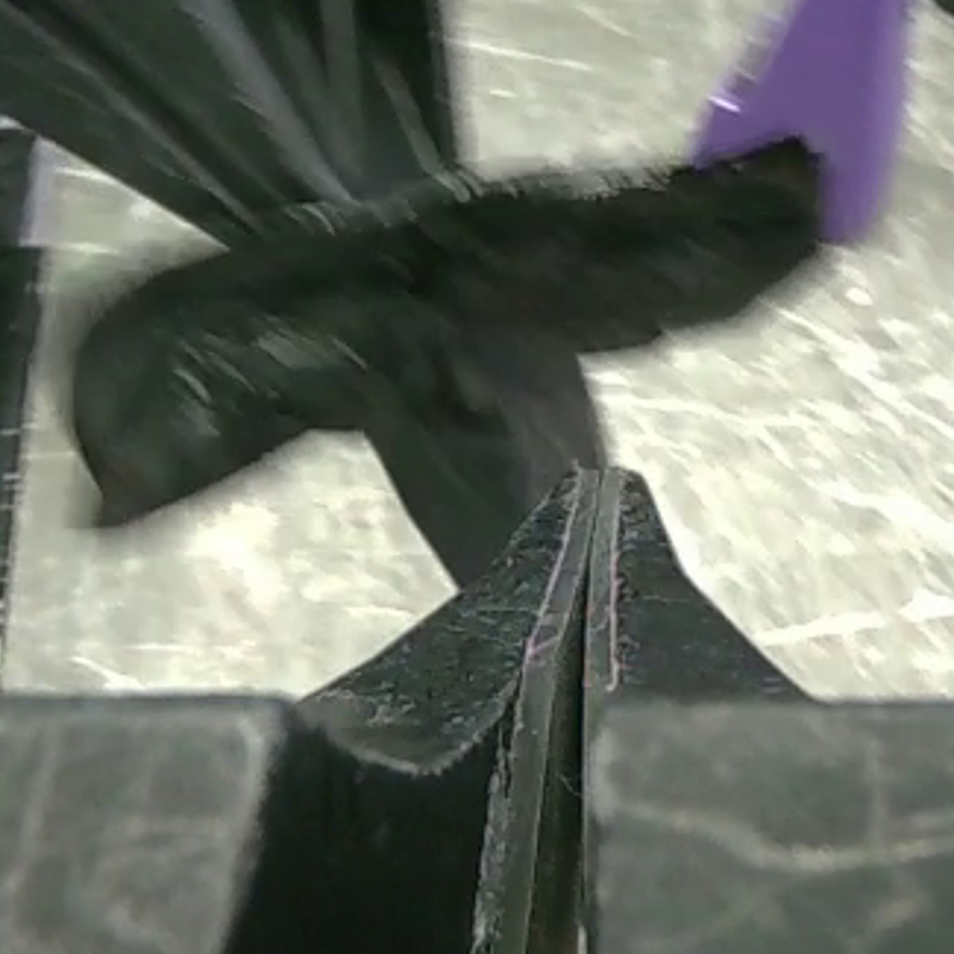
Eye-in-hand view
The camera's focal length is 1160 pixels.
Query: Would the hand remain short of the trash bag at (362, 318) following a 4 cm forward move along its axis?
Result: No.
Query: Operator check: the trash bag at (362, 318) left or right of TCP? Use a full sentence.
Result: For alignment with the trash bag at (362, 318), the direction of travel is left.
